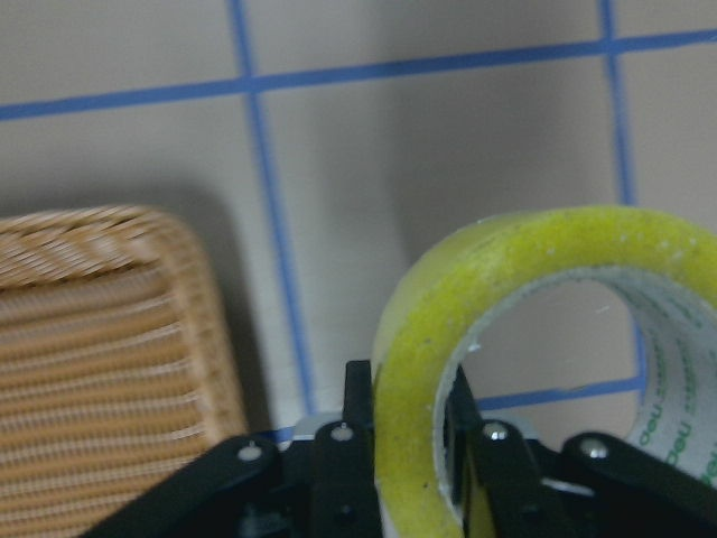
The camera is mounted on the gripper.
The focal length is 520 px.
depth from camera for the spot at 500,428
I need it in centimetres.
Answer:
The camera is 11.3cm from the spot at 500,428.
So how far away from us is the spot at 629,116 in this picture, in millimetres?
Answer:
The depth is 353mm.
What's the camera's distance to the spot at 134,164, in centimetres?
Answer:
The depth is 33.6cm.
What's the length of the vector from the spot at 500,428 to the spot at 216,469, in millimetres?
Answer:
About 59mm apart.
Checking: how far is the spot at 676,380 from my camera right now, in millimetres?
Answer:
Close to 163mm.
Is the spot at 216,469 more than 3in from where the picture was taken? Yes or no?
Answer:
yes
